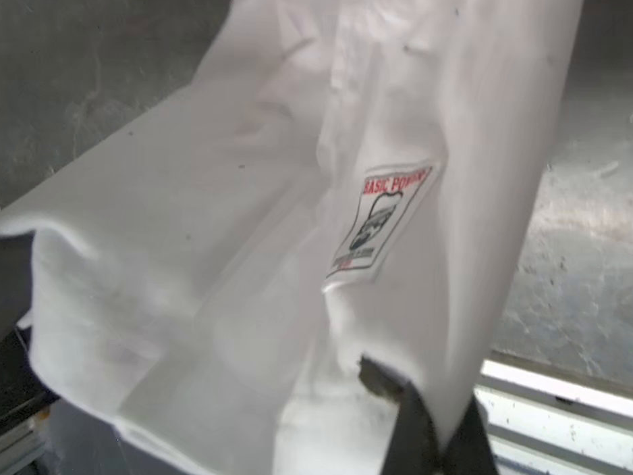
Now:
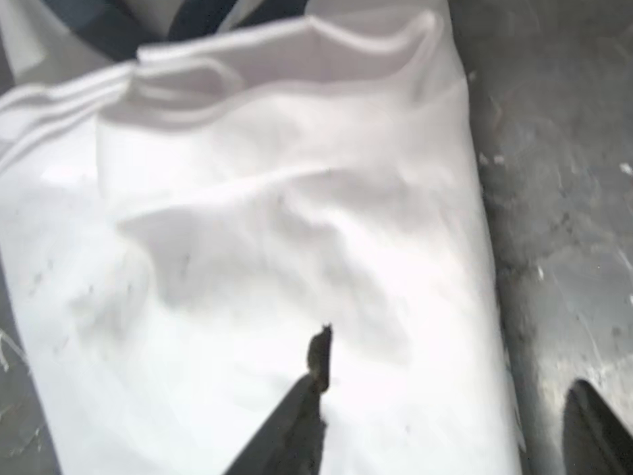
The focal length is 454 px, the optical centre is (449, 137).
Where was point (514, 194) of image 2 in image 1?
out of view
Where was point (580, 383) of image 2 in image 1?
on the gripper
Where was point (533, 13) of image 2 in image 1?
out of view
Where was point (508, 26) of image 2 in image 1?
out of view
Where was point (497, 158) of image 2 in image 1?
out of view
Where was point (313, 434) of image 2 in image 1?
on the gripper
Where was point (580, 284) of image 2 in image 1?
out of view
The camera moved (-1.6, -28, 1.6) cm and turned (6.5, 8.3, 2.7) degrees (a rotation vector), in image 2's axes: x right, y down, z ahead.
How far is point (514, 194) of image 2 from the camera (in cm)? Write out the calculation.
Match in image 1: out of view, so can't triangulate
Depth ≈ 15.9 cm
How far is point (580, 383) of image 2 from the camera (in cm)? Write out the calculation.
Match in image 1: it moves with the camera, so can't triangulate
Depth ≈ 8.8 cm
